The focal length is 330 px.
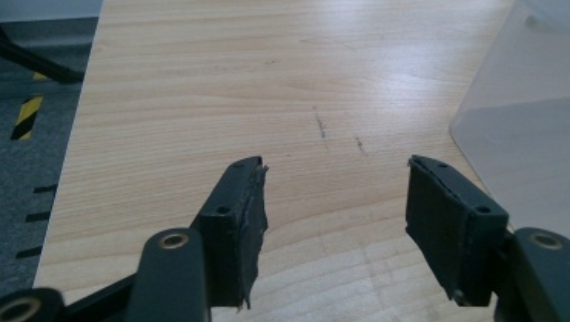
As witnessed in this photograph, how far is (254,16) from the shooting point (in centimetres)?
29.9

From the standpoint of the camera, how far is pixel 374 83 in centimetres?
24.5

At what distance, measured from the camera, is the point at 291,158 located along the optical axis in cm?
19.8

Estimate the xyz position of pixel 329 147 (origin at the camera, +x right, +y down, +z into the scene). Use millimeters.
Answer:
(28, -8, 204)

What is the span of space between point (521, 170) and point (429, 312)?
3.41 inches

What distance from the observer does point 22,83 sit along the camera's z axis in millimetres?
1119

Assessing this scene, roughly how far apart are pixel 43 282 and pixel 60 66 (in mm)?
1175

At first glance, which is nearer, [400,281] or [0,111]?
[400,281]

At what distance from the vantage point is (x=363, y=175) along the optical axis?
0.191m

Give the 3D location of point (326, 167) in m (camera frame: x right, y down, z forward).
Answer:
(0.024, 0.004, 0.194)

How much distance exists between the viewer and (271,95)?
23.2 cm

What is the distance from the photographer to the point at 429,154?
20.3cm

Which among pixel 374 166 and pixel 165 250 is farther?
pixel 374 166

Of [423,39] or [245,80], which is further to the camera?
[423,39]

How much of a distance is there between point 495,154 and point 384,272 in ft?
0.305

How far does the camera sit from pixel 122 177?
187 millimetres

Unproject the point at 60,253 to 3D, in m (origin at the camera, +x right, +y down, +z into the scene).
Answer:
(-0.103, 0.043, 0.158)

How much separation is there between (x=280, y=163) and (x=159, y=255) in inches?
5.28

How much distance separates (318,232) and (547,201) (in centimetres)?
11.1

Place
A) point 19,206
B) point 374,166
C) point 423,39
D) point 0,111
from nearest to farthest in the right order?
point 374,166 < point 423,39 < point 19,206 < point 0,111

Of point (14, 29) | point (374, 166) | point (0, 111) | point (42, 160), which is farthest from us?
point (14, 29)

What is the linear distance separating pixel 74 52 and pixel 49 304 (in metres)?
1.453

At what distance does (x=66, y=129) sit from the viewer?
1004 mm
